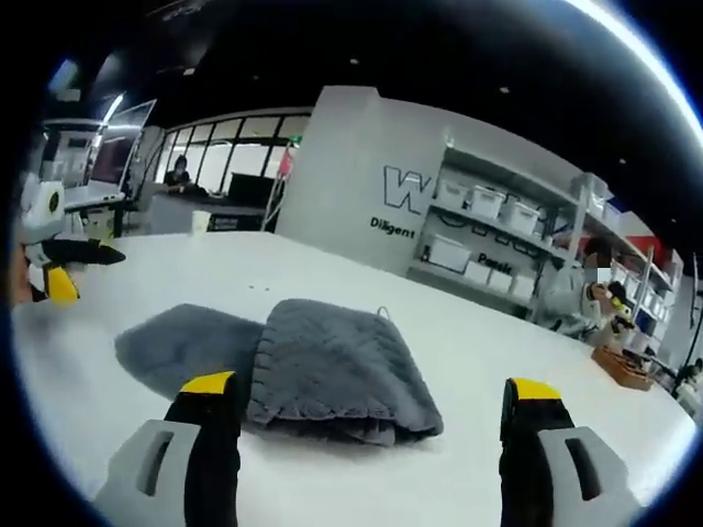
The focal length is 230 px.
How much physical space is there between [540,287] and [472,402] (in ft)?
8.681

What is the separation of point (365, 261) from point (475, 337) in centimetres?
224.5

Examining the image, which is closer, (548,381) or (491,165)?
(548,381)

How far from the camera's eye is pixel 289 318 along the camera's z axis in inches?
9.60

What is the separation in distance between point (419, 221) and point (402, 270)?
0.591 metres

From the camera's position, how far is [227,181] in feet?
11.852

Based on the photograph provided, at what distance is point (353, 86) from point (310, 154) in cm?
113.3

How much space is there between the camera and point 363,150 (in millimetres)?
2506

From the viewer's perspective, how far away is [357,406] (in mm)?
149

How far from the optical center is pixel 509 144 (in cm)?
206.1

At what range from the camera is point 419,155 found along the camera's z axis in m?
2.380

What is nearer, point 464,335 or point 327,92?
point 464,335

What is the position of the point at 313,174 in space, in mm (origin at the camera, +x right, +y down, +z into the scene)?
(-617, -1233, 2636)

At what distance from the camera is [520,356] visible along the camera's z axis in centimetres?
45.0

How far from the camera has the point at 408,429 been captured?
0.558 feet

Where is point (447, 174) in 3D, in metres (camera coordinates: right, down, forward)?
(0.932, -1.114, 2.302)
